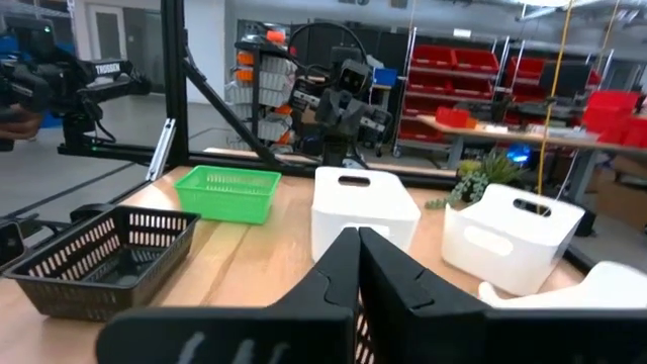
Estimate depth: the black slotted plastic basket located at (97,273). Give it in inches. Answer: 13.9 inches.
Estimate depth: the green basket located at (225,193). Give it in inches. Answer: 18.9 inches.
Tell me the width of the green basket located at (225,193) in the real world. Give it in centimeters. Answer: 14.2 centimeters.
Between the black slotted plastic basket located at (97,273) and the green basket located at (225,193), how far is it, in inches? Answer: 7.2 inches.
